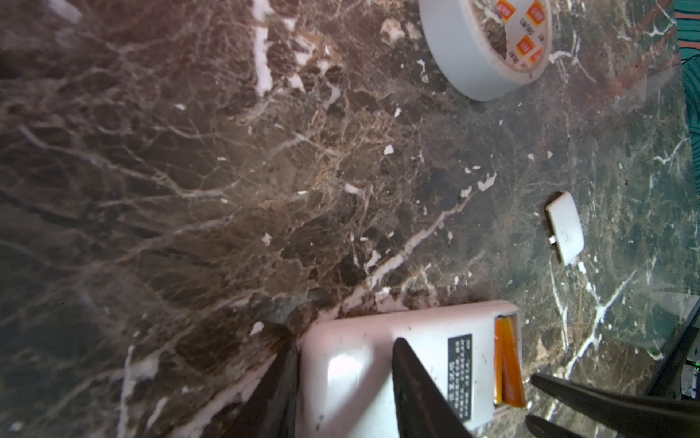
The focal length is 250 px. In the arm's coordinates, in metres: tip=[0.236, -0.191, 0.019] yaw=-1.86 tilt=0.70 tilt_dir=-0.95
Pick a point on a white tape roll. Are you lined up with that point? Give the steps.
White tape roll: at (479, 73)
Where the gripper would land if it went straight down: (340, 353)
Error right in the picture ≈ 0.084 m
Error up in the picture ≈ 0.124 m
Picture right, in the arm's axes = (cos(yaw), sin(yaw)) = (cos(-1.86), sin(-1.86)) = (-0.285, -0.958)
Picture up, in the arm's axes = (-sin(yaw), cos(yaw)) = (0.958, -0.285)
Move = error right × picture right + error up × picture up = 0.084 × (-0.285, -0.958) + 0.124 × (0.958, -0.285) = (0.095, -0.116) m
Target = tip + move = (0.236, -0.191) + (0.095, -0.116) = (0.331, -0.307) m
Distance to move = √(0.095² + (-0.116)²) = 0.150 m
Lined up (within 0.02 m)? 0.150 ≥ 0.02, so no
